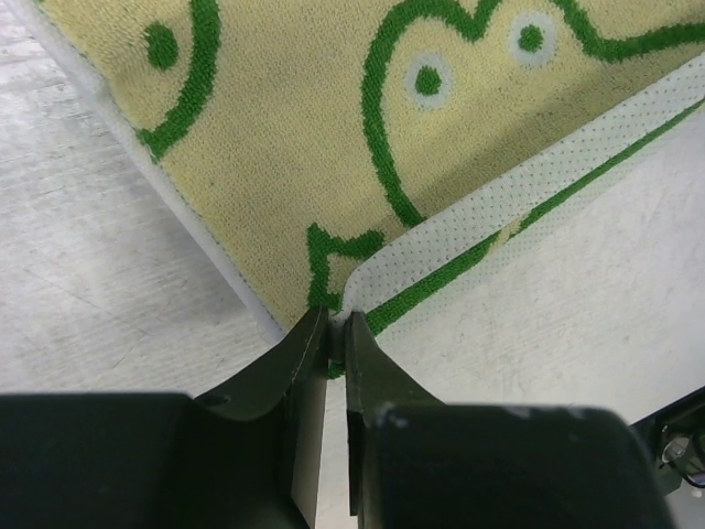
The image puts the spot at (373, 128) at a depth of 157 millimeters.
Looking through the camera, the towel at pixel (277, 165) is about 152 millimeters away.
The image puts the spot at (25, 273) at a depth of 143 millimeters.
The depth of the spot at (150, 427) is 32 millimeters.
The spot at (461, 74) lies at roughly 160 millimeters from the camera.
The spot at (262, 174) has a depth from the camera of 152 millimeters.
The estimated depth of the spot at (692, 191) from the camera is 246 millimeters.
